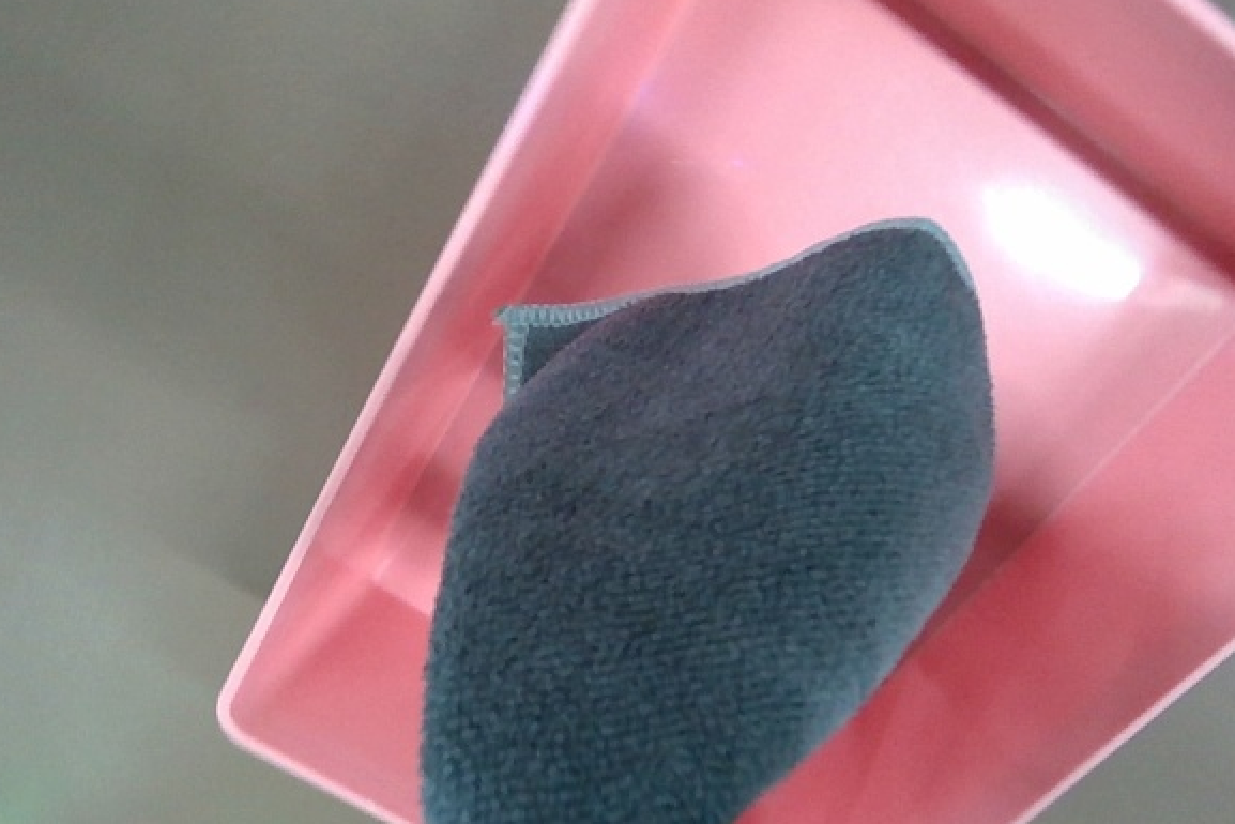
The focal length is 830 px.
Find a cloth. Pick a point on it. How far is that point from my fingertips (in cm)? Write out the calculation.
Where the fingertips would meet: at (590, 808), depth ≈ 16.4 cm
Cloth: at (705, 611), depth ≈ 11.9 cm
Forward = object depth - fingertip depth = 11.9 - 16.4 = -4.5 cm
Right of the fingertips ≈ 1.9 cm
Down from the fingertips ≈ -4.5 cm
Total distance = √(forward² + right² + down²) = √((-4.5)² + 1.9² + (-4.5)²) = 6.6 cm
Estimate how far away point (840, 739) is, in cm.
37.9
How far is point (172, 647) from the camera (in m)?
0.398
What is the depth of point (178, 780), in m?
0.434
